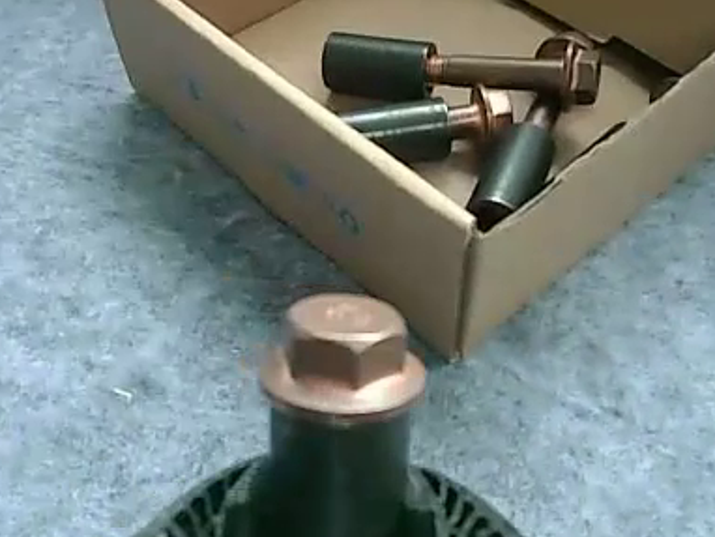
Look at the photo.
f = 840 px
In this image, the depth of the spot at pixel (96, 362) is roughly 223 mm.
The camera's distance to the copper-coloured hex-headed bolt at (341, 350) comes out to 95 mm.
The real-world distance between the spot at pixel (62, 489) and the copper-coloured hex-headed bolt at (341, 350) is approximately 133 mm.
